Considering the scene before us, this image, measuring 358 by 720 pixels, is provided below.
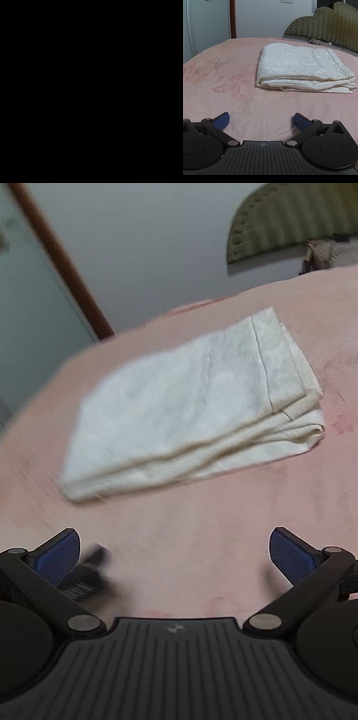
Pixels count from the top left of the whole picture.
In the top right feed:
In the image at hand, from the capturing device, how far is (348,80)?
209 millimetres

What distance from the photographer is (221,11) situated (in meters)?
0.937

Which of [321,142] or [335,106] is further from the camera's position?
[335,106]

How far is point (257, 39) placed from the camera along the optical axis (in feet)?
1.904

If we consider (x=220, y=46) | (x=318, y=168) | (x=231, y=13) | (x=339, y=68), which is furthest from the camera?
(x=231, y=13)

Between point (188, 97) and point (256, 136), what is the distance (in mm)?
159

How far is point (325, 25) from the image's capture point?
1.125m

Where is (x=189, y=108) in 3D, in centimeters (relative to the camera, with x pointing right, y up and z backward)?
(-14.2, -3.5, -13.0)

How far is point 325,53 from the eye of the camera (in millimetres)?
309

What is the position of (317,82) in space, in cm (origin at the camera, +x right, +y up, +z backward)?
(9.7, 1.1, -19.3)

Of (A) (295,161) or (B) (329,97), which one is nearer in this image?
(A) (295,161)

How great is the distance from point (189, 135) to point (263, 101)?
127 millimetres

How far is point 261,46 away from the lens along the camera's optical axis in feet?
1.444

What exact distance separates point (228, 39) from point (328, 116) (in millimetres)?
702

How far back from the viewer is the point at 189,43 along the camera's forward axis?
23.22 inches

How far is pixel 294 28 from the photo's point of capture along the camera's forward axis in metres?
1.263

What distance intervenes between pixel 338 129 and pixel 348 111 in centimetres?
11.6
